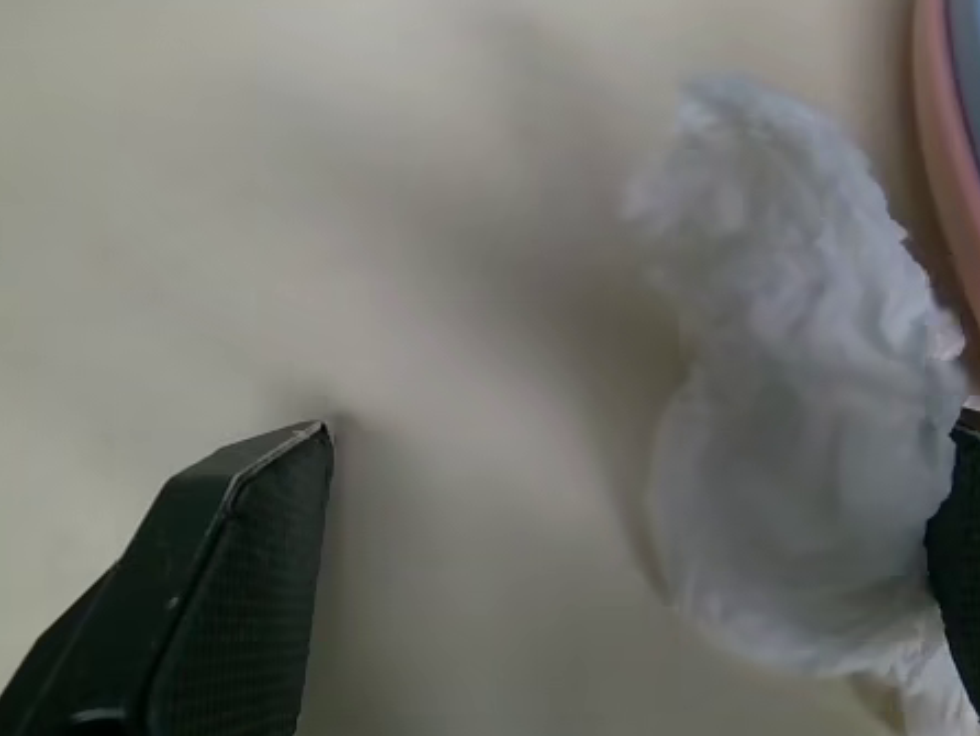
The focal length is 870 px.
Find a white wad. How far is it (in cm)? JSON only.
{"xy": [805, 449], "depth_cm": 8.3}
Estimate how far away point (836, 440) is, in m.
0.081
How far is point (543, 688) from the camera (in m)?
0.102
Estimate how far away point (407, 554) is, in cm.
10.5
